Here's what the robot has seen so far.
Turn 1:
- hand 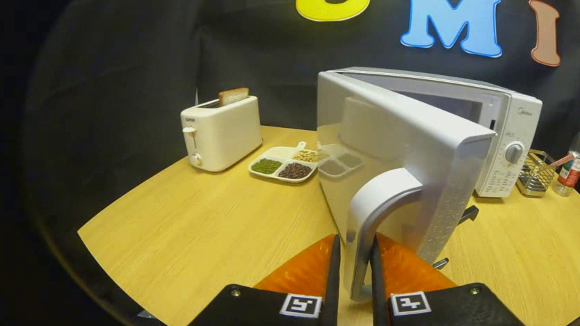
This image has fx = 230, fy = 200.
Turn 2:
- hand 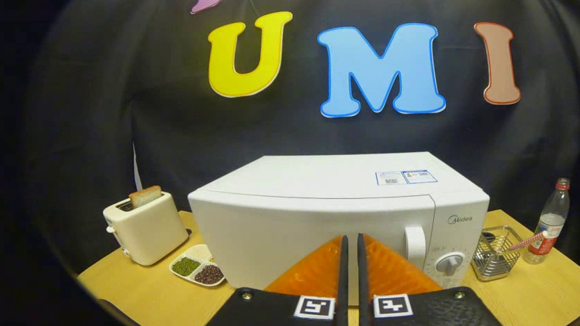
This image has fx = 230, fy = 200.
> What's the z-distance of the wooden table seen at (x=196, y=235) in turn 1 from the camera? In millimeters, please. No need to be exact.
351
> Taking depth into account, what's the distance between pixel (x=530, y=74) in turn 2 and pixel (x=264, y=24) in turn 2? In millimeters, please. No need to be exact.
872
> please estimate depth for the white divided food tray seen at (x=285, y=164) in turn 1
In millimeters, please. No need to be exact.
550
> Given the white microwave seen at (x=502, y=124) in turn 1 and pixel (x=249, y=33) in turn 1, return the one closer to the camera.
white microwave seen at (x=502, y=124) in turn 1
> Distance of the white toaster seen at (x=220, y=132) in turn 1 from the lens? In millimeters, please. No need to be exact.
503
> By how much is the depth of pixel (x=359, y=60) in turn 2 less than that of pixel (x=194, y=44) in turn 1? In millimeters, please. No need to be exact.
249
